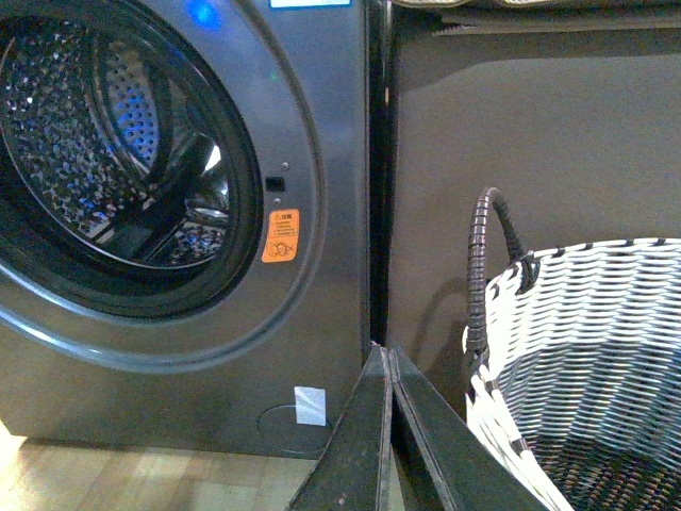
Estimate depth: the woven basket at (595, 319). Maybe 44.4 cm.
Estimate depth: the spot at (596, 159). Maybe 38.9 cm.
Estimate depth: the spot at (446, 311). Maybe 50.7 cm.
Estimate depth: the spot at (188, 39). Maybe 36.4 cm.
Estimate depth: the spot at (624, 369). Maybe 47.8 cm.
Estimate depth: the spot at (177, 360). Maybe 57.9 cm.
